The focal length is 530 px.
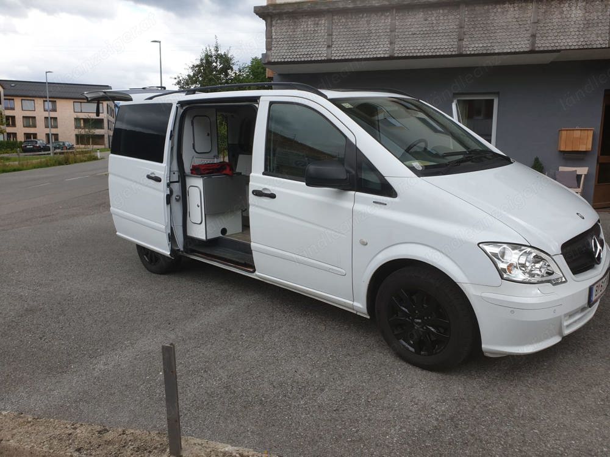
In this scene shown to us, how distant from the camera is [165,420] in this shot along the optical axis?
3.26m

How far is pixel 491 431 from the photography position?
305 centimetres

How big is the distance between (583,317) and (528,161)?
25.4ft

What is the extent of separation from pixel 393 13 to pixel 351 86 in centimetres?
205

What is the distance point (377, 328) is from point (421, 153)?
1.54m

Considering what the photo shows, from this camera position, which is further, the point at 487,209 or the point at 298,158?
the point at 298,158

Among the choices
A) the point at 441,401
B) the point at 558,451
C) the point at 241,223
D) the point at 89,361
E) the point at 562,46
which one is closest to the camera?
the point at 558,451

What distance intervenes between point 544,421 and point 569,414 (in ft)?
0.63

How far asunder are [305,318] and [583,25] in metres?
7.52

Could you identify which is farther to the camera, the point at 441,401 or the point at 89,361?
the point at 89,361

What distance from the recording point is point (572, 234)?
3.51 m

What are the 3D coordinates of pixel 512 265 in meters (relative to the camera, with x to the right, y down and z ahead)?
(1.27, 0.23, 3.25)

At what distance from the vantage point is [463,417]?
10.5ft

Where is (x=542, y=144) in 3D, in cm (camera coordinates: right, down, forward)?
(469, -167, 1047)

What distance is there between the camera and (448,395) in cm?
345

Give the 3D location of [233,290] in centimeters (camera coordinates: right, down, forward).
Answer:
(-77, 67, 571)

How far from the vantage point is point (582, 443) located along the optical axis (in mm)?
2918

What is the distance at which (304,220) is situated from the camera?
4289 mm

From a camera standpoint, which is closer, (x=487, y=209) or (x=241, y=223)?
(x=487, y=209)

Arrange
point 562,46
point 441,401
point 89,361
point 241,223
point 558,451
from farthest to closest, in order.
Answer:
point 562,46, point 241,223, point 89,361, point 441,401, point 558,451

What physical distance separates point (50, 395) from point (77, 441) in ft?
2.42

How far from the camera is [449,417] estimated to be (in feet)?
10.5

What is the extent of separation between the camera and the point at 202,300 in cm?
541
